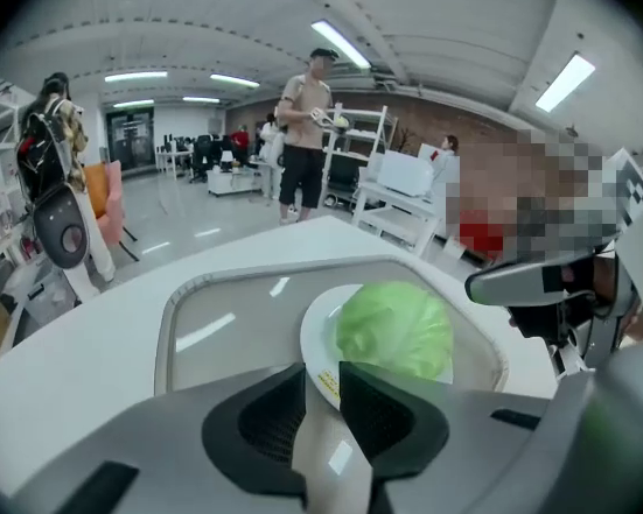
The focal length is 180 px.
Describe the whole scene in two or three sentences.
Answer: A gripper with dark jaws points at a leafy green item on a plate, which sits in a tray on a white table. Behind it is a bright, open room with people, shelves, desks and chairs. Long ceiling lights shine overhead, and part of the right side of the picture is pixelated.
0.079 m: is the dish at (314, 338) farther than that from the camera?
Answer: Yes.
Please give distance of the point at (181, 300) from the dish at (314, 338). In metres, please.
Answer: 0.14 m.
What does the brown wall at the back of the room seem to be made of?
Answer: It seems to be made of brick.
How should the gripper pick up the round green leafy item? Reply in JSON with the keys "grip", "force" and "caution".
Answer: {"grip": "open the jaws wide and close them around opposite sides", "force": "gentle", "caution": "avoid crushing or tearing the leaves"}
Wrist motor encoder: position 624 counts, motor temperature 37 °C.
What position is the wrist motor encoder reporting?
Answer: The wrist motor encoder is reporting a position of 624 counts.
